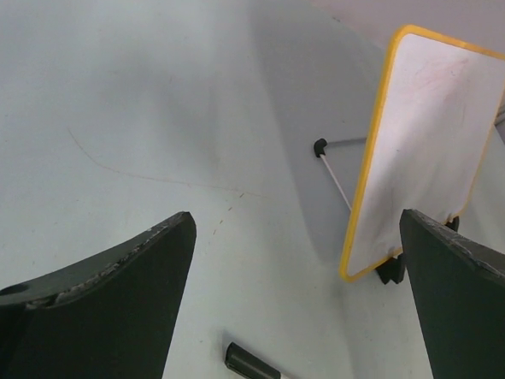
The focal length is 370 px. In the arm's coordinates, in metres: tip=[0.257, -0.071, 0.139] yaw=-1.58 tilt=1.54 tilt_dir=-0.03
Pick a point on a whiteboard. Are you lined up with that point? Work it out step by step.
Whiteboard: at (444, 81)
Where the gripper would land if lowered vertically: (172, 311)
Offset right in the picture ≈ 0.152 m
Offset up in the picture ≈ 0.188 m
Picture right, in the arm's axes = (cos(yaw), sin(yaw)) = (cos(-1.58), sin(-1.58)) = (-0.009, -1.000)
Picture up, in the arm's axes = (-sin(yaw), cos(yaw)) = (1.000, -0.009)
Move = offset right × picture right + offset up × picture up = 0.152 × (-0.009, -1.000) + 0.188 × (1.000, -0.009) = (0.187, -0.154) m
Target = tip + move = (0.257, -0.071) + (0.187, -0.154) = (0.444, -0.225) m
Length of the move = √(0.187² + (-0.154)²) = 0.242 m
Lined up (within 0.02 m)? 0.242 ≥ 0.02, so no
